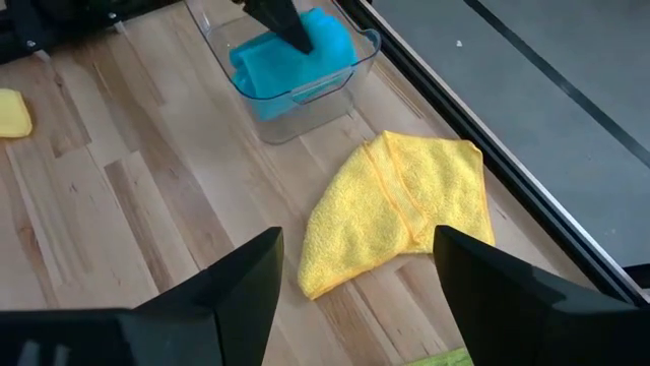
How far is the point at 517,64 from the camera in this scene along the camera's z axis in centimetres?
174.7

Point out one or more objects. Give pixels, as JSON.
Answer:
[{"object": "clear plastic tray", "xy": [345, 70]}]

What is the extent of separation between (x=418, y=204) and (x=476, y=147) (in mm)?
115

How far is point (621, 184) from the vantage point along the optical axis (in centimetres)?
151.1

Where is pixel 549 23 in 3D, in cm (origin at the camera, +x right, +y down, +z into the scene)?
(125.8, -93.3, 188.3)

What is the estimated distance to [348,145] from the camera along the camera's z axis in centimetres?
43.0

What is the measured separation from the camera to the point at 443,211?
0.393m

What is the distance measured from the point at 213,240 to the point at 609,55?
7.724 feet

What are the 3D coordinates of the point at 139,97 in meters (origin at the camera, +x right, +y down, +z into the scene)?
(-0.262, -0.120, 0.443)

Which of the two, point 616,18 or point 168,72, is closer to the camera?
point 168,72

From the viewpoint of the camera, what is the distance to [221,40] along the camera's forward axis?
0.489 meters

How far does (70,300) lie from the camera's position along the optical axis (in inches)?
13.21

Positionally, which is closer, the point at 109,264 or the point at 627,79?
the point at 109,264

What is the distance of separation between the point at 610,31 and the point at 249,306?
260.6 centimetres

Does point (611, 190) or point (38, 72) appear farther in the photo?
point (611, 190)

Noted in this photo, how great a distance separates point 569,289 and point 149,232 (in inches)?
15.66

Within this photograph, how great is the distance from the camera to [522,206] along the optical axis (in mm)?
410

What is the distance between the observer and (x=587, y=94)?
170.2 centimetres
